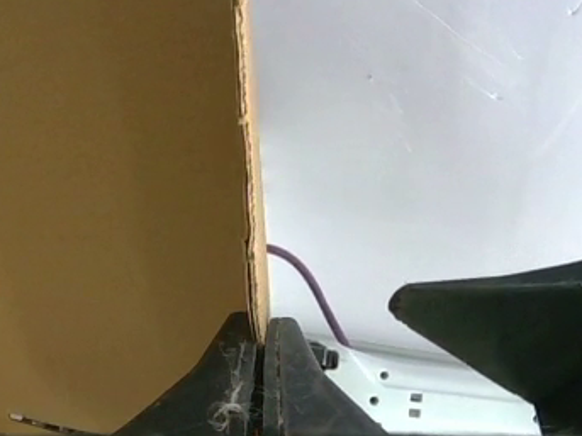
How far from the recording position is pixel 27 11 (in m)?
0.167

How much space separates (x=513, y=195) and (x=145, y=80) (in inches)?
23.38

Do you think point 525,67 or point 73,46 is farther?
point 525,67

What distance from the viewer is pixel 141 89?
0.167 metres

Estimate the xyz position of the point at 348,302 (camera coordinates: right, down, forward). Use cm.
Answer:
(7.1, 10.6, 82.7)

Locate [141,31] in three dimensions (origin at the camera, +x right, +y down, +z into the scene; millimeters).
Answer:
(-36, -44, 159)

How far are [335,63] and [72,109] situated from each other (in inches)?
20.26

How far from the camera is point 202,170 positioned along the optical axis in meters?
0.171

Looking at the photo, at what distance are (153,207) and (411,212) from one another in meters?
0.579

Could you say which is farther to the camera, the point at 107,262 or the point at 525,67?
the point at 525,67

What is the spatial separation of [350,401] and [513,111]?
0.604 m

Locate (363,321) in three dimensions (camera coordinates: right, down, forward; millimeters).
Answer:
(91, 130, 836)

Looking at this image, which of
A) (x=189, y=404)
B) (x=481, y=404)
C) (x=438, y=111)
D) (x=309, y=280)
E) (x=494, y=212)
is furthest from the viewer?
(x=309, y=280)

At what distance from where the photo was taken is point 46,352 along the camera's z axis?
235 millimetres

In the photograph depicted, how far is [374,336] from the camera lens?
0.844 metres

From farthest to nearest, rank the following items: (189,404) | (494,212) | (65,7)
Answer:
(494,212), (65,7), (189,404)

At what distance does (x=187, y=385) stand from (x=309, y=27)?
1.946 ft

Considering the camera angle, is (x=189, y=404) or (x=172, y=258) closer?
(x=189, y=404)

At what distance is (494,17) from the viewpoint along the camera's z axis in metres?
0.607

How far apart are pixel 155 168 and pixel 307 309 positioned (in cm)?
67.6

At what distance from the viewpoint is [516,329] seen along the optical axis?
245mm

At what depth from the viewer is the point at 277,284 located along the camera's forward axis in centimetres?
82.7

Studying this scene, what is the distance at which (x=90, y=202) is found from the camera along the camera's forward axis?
0.191 meters
